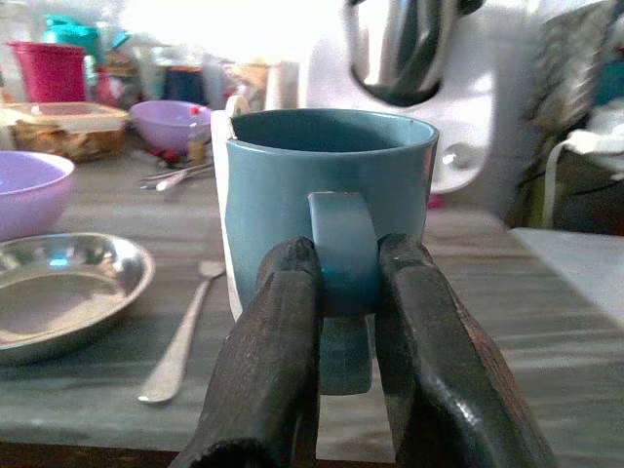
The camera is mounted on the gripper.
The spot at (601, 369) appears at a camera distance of 11 inches.
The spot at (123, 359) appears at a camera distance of 10 inches.
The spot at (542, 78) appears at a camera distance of 29 inches.
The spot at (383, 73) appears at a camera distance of 23 inches.
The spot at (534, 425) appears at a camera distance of 2 inches.
